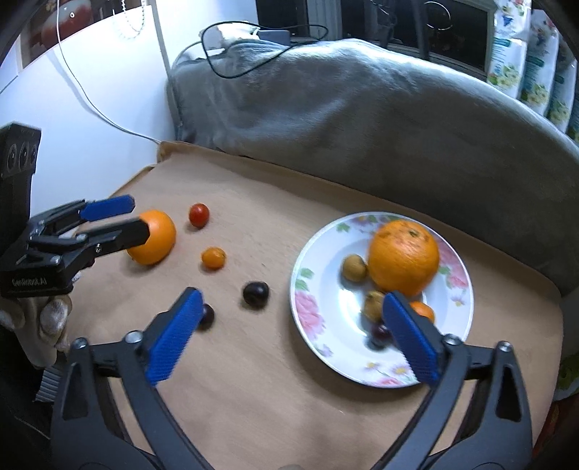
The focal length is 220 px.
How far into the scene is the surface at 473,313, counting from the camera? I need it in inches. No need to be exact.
6 inches.

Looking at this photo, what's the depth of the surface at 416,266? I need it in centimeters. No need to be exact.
16 centimeters.

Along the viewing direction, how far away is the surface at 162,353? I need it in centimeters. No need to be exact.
6 centimeters.

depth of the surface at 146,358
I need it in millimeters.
55 millimeters.

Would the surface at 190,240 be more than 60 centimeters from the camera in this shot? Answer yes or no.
No.

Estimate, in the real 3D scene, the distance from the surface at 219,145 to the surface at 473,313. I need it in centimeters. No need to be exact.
46 centimeters.

